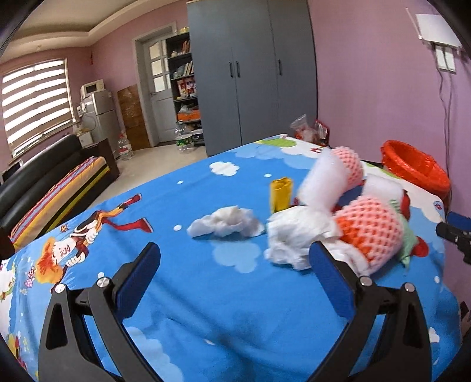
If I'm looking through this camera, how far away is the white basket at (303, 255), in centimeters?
no white basket visible
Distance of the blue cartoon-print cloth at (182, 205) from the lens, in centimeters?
31.8 centimetres
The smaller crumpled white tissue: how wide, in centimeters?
4.0 centimetres
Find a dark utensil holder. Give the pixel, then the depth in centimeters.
not visible
